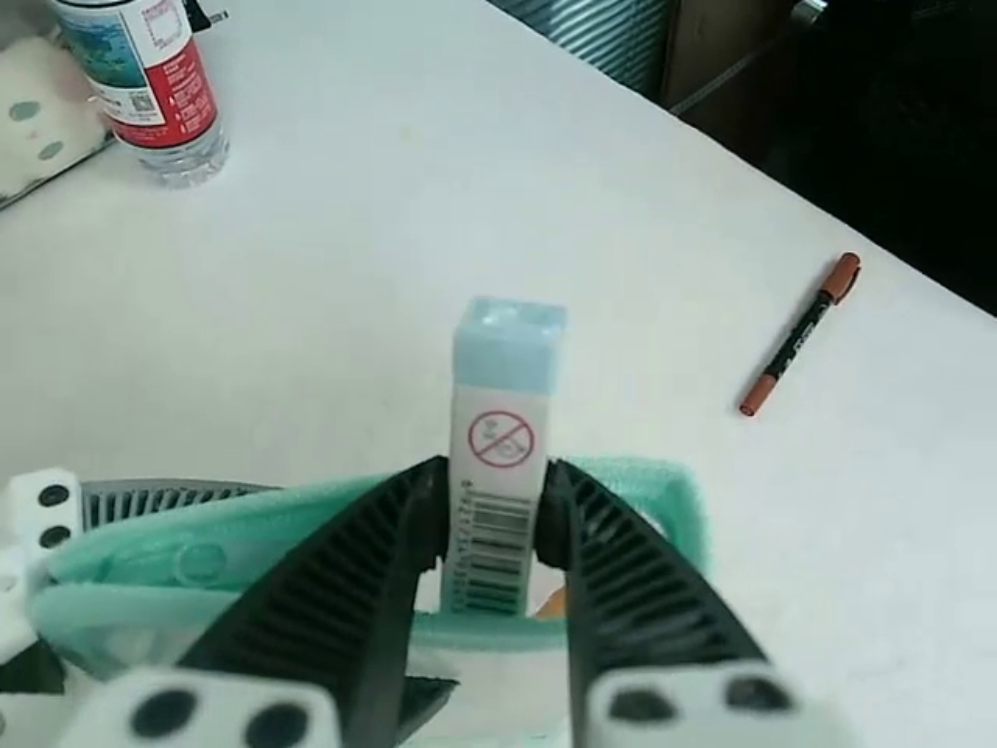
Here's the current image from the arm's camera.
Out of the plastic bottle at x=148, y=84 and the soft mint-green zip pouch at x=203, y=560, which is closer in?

The soft mint-green zip pouch.

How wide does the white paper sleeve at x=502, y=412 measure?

About 0.016 m.

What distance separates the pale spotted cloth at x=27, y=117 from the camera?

About 0.407 m.

